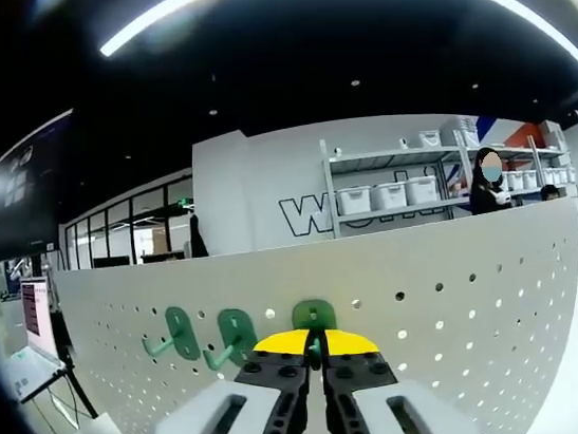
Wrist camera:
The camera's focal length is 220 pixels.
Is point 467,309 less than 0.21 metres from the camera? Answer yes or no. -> Yes
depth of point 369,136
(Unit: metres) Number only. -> 2.591
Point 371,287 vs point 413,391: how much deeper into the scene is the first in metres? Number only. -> 0.070
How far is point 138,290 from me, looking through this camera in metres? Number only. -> 0.150
